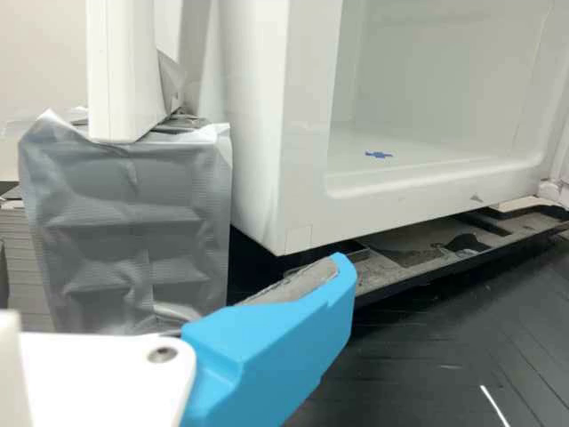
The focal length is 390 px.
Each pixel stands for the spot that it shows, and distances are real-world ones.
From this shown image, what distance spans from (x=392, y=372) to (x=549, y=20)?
13.72 inches

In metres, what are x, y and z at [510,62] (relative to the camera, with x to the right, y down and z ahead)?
(0.219, -0.148, 0.385)

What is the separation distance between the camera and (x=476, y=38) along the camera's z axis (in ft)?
1.342

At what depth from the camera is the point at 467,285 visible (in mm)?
289

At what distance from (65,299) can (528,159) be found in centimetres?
40.4

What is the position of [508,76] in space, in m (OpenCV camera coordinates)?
(0.218, -0.136, 0.389)

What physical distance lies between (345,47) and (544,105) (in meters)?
0.259

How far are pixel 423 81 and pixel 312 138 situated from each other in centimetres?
31.0

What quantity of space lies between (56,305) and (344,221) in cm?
16.9

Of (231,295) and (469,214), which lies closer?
(231,295)

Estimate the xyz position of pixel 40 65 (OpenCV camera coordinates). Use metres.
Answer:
(-0.474, -0.284, 0.751)

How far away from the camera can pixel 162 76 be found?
0.746 ft

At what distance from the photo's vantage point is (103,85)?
0.173m

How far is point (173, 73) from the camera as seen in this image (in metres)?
0.238

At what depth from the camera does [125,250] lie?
0.661 ft

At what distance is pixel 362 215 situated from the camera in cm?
25.9

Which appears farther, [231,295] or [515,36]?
[515,36]

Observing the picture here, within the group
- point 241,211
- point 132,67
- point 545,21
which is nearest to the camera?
point 132,67

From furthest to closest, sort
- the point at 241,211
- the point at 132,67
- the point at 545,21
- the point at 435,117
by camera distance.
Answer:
the point at 435,117 > the point at 545,21 > the point at 241,211 > the point at 132,67

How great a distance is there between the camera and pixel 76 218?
190 millimetres

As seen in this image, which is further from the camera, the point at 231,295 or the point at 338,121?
the point at 338,121

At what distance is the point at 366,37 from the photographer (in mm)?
522

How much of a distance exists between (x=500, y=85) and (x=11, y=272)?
18.45 inches
